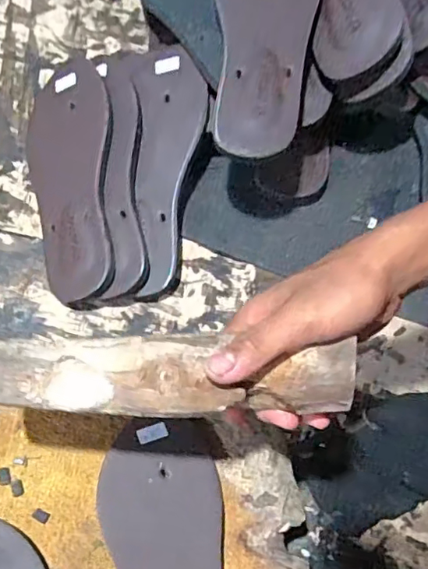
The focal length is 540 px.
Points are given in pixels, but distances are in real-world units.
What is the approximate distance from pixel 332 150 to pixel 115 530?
444 millimetres

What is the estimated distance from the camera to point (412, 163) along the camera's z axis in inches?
25.60

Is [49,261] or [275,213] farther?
[275,213]

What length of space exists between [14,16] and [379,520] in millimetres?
660

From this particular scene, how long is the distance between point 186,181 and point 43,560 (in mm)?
389

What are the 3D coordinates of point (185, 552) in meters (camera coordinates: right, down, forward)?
(-0.021, 0.209, 0.394)

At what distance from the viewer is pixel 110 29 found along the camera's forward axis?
2.183 ft

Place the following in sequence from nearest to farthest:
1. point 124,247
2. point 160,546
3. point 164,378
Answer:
point 164,378
point 160,546
point 124,247

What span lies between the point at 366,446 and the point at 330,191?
0.877 feet

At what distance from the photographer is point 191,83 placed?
0.59 meters

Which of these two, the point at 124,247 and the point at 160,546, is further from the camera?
the point at 124,247

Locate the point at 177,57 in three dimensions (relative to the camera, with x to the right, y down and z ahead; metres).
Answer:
(-0.042, -0.215, 0.594)

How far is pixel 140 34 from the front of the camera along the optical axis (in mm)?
667

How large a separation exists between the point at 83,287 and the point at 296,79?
10.28 inches

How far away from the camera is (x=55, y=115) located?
0.59 meters

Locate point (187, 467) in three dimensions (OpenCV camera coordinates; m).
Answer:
(-0.021, 0.148, 0.422)

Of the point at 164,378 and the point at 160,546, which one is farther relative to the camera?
the point at 160,546

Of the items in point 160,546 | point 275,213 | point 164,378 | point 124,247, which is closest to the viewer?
point 164,378

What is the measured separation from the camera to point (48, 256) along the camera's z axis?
546 millimetres

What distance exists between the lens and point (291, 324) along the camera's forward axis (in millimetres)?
324

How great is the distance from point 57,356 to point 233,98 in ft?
0.98

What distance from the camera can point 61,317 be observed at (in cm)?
54.2

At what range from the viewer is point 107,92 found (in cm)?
58.3
